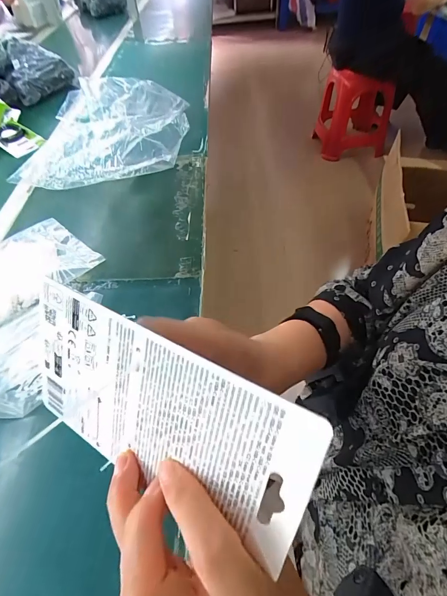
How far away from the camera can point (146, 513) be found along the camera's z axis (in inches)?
6.07

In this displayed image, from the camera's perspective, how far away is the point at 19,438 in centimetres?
41.1

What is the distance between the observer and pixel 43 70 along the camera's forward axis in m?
1.042

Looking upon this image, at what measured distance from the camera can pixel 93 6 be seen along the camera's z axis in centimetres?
182.6

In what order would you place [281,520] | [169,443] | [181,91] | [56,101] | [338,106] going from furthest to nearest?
1. [338,106]
2. [181,91]
3. [56,101]
4. [169,443]
5. [281,520]

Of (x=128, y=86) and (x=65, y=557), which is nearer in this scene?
(x=65, y=557)

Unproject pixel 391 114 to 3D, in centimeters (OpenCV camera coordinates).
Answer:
(107.4, -117.4, 204.0)

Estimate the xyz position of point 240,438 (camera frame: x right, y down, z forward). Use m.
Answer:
(0.007, 0.061, 0.143)

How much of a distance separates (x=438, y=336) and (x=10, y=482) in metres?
0.467

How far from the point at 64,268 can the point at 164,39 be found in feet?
4.661

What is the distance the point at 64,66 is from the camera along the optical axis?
1101 millimetres

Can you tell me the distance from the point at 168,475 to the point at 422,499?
16.9 centimetres

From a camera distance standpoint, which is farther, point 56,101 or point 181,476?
point 56,101

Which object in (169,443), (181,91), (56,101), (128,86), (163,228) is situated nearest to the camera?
(169,443)

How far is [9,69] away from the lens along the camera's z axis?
100.8cm

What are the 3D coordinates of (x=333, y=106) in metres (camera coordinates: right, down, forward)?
(0.726, -1.271, 2.100)

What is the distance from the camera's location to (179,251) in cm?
59.0

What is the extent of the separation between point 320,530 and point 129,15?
2590mm

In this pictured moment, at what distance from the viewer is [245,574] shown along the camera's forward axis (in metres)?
0.142

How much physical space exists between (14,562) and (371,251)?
1.261 meters

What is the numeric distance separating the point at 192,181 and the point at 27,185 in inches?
14.54

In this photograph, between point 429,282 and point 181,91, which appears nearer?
point 429,282

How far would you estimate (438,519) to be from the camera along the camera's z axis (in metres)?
0.199
